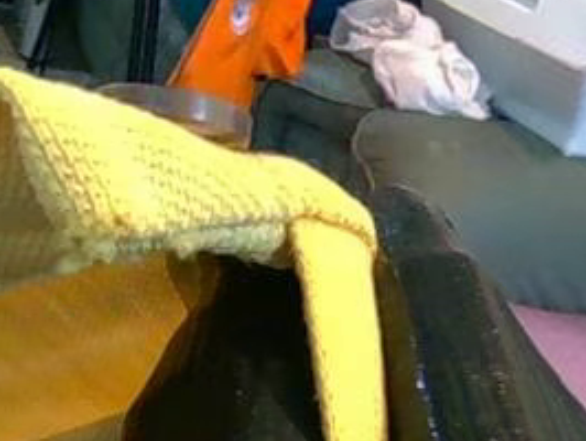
### the camera and the surface at (457,117) more than 60 centimeters apart?
Yep.

### the camera and the surface at (239,58) more than 58 centimeters apart?
Yep.

### the camera and the surface at (322,329) more than 10 centimeters apart?
Nope.

### the camera and the surface at (135,433) more than 8 centimeters apart?
Nope.

### the camera and the surface at (532,133) more than 60 centimeters apart?
Yep.

### the camera and the surface at (509,62) more than 70 centimeters apart?
Yep.

